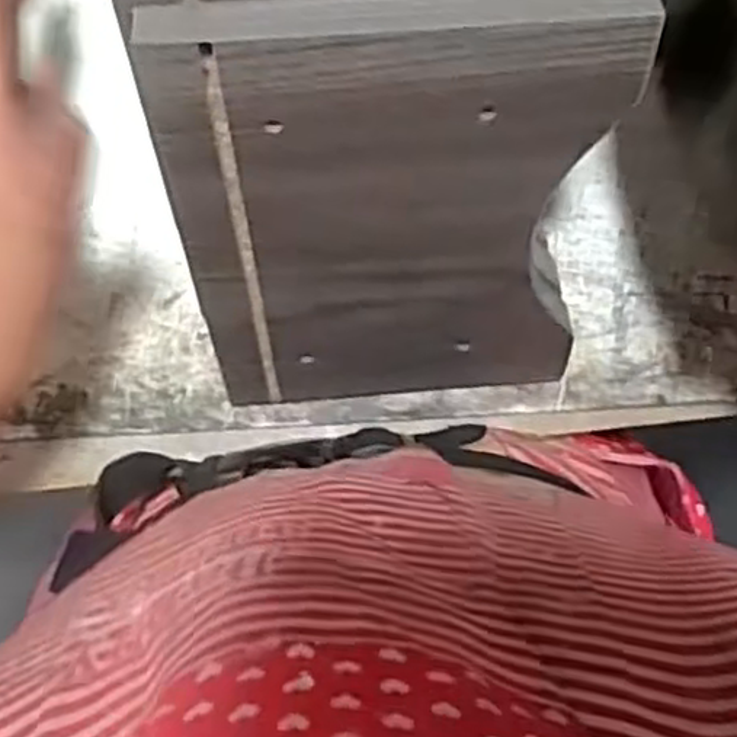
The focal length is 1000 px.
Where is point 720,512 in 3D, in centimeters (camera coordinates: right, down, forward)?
(30.3, 12.4, 85.1)

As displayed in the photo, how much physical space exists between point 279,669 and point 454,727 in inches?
1.37

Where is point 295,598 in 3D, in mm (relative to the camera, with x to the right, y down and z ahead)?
(-15, 48, 212)

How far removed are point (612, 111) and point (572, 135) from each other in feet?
0.05

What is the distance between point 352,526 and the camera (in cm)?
25.5

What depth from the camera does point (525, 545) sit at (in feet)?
0.90

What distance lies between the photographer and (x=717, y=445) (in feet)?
2.77

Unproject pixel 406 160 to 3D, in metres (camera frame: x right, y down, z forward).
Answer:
(0.012, -0.066, 0.316)

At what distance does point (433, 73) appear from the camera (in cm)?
28.1

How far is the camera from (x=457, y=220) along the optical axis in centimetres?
34.3

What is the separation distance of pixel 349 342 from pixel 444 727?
0.789 feet

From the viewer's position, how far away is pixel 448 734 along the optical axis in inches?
6.77

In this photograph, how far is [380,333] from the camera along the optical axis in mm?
398

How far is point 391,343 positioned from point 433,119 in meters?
0.12

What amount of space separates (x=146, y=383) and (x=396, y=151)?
181 mm

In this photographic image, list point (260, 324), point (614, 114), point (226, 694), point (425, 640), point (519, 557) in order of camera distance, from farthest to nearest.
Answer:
point (260, 324) → point (614, 114) → point (519, 557) → point (425, 640) → point (226, 694)

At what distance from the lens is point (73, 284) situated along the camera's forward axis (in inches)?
17.30

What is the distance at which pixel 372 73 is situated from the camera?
11.02 inches

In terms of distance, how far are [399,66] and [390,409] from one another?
0.650ft

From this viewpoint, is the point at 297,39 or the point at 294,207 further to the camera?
the point at 294,207

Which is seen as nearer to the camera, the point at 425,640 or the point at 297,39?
the point at 425,640

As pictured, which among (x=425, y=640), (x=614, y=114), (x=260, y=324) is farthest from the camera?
(x=260, y=324)
